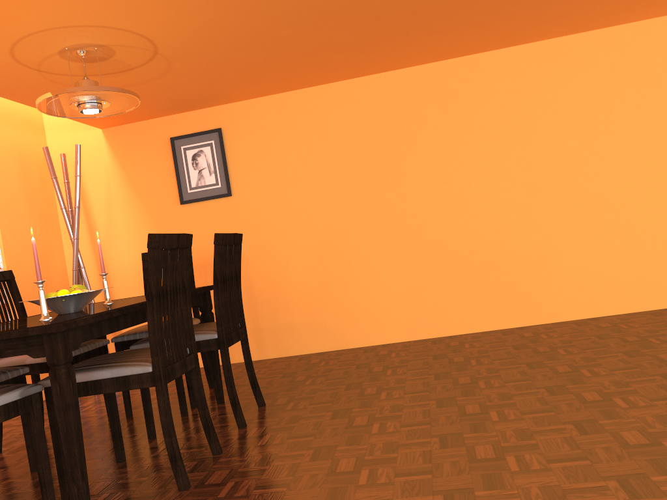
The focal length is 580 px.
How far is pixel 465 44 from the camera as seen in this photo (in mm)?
3357

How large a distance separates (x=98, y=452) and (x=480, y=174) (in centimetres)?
259

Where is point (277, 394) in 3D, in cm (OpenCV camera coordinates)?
(-27, 71, 281)

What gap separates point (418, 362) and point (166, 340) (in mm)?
1547

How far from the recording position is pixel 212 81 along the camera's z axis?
3.31m

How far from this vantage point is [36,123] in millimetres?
3959

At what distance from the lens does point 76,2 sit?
84.3 inches

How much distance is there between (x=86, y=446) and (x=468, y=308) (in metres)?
2.28

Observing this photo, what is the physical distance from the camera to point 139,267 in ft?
13.0

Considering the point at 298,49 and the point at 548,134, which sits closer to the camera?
the point at 298,49

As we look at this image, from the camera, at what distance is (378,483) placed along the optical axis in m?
1.61

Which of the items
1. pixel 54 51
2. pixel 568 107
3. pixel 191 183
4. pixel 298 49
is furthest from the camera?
pixel 191 183

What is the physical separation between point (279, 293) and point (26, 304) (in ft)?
5.15

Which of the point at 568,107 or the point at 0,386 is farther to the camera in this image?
the point at 568,107

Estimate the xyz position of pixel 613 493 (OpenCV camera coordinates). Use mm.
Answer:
(657, 570, 1354)

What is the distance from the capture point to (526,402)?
2.11 metres

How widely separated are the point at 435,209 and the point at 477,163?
0.38 meters

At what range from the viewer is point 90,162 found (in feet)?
13.1

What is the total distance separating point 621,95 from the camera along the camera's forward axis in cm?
345

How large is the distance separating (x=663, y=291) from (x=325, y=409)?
229 centimetres

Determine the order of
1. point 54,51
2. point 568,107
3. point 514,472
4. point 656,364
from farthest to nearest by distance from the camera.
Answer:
point 568,107, point 54,51, point 656,364, point 514,472

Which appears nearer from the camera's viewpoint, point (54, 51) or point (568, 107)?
point (54, 51)

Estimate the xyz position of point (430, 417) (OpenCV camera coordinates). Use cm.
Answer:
(36, 61, 211)
